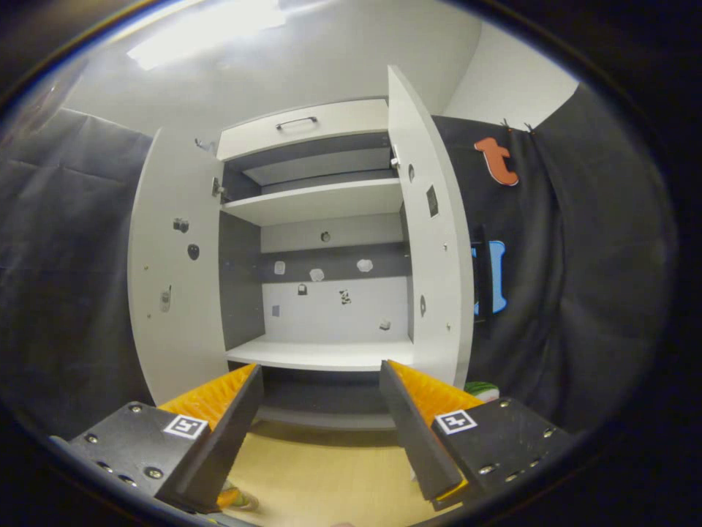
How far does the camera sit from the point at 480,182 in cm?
79.2

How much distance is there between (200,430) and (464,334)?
8.97 inches

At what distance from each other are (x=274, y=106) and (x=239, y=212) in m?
1.87

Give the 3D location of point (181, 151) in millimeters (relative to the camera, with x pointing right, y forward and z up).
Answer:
(-358, 360, 289)

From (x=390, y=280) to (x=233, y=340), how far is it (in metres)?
0.51

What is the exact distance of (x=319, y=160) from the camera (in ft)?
2.08

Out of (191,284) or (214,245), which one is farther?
(214,245)

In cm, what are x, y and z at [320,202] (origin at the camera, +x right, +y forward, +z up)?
(-7.5, 57.9, 17.8)

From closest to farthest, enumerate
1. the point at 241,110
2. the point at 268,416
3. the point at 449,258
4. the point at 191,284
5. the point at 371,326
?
the point at 449,258, the point at 191,284, the point at 268,416, the point at 371,326, the point at 241,110

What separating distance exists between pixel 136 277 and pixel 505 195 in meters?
1.16

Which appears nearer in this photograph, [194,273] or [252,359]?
[194,273]

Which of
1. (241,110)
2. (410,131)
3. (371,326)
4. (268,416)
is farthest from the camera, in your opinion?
(241,110)

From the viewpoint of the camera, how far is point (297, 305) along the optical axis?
774mm

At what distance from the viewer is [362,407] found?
1.747 ft

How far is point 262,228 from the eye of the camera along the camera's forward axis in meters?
0.79

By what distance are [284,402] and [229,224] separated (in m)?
0.59

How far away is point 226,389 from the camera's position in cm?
9.9

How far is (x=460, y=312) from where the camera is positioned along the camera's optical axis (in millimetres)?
210

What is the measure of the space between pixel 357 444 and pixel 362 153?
92.7 cm

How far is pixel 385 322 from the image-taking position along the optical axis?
2.421 ft

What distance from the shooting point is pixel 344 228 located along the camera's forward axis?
765 mm

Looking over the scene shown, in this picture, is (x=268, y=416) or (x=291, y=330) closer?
(x=268, y=416)

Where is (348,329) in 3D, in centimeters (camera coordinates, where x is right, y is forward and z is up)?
(-0.4, 75.1, -24.9)
